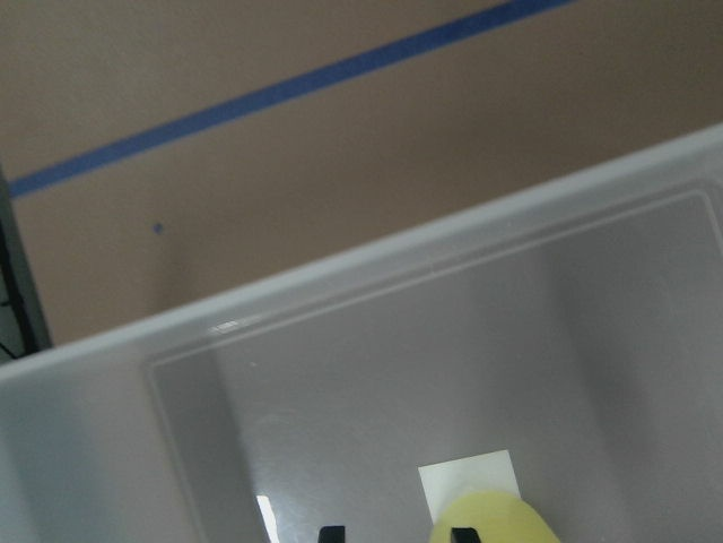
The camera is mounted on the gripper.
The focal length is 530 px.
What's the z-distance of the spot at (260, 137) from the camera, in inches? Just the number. 10.7
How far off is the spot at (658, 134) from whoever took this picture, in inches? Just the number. 9.6
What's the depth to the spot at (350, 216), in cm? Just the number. 26.6
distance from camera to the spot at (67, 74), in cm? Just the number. 28.8
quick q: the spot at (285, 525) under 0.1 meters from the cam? No
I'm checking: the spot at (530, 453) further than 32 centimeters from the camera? No
